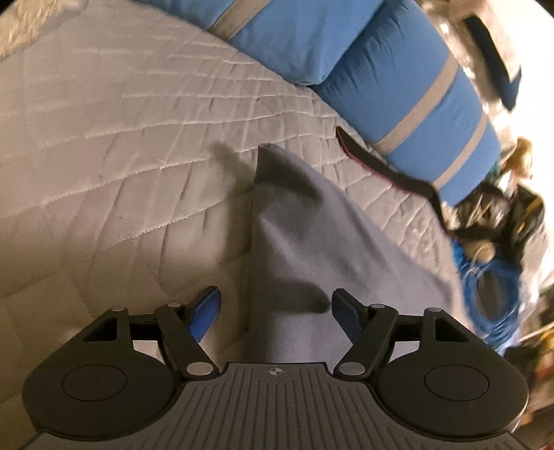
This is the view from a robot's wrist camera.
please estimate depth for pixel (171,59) 26 centimeters
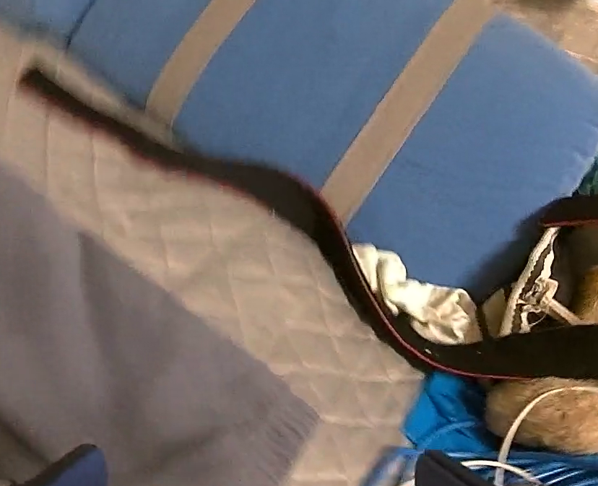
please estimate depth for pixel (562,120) 49 centimeters
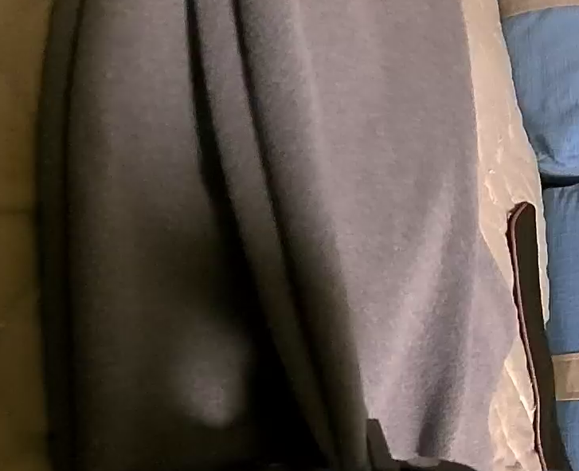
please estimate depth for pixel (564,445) 47 centimeters
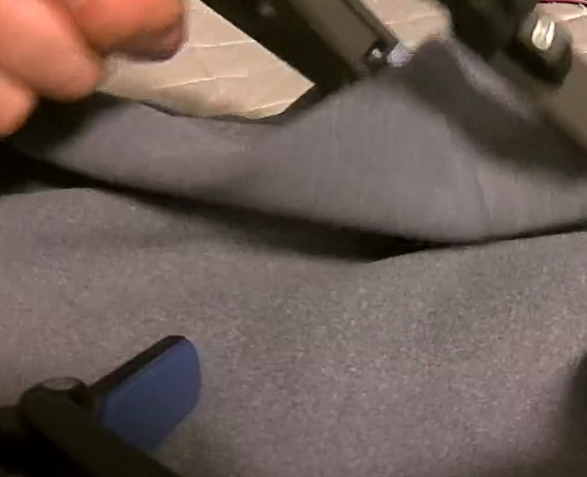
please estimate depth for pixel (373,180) 17 centimeters
